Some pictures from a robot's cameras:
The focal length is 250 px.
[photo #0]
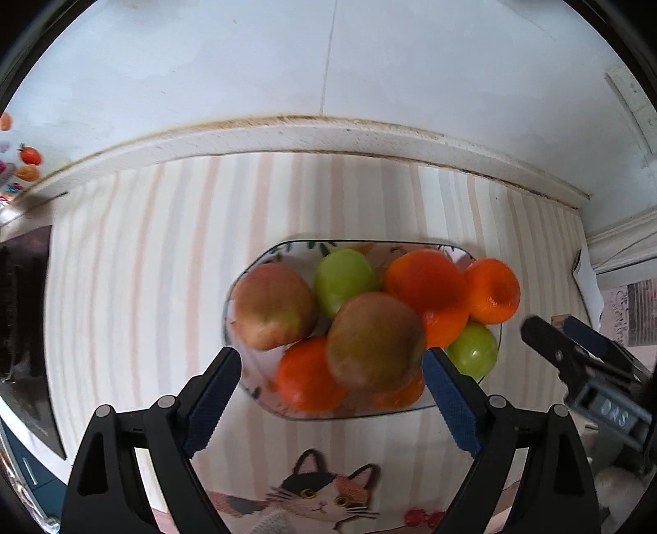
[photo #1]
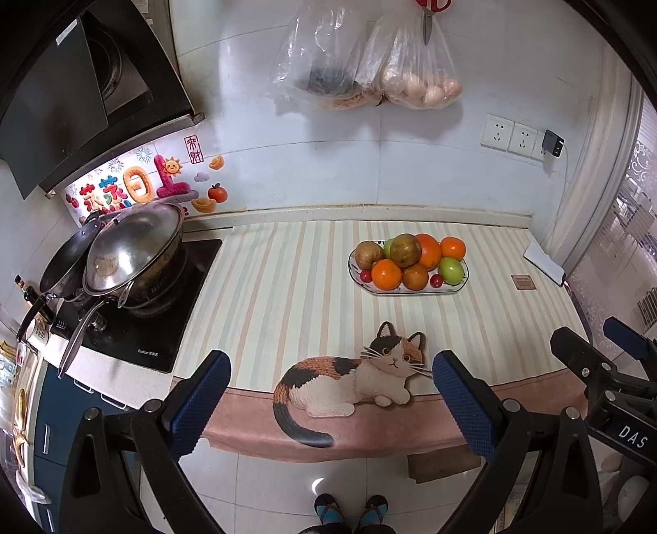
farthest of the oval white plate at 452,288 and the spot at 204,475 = spot at 204,475
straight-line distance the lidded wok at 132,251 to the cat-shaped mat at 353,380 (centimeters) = 50.3
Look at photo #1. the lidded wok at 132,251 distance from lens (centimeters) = 39.8
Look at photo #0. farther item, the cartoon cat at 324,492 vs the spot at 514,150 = spot at 514,150
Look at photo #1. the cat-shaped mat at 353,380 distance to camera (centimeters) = 40.3
